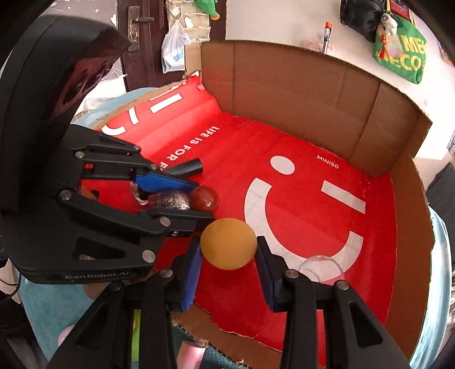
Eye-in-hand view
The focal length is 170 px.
the yellow-orange ball at (x=228, y=241) broader than 2.3 inches
1) Yes
2) No
2) No
From the red ball at (x=204, y=199), how far is the yellow-orange ball at (x=228, y=241)?
1) 1.6 inches
2) 1.1 inches
1) 1.6 inches
depth of the red ball at (x=204, y=199)
1) 10.2 inches
2) 5.3 inches
2) 5.3 inches
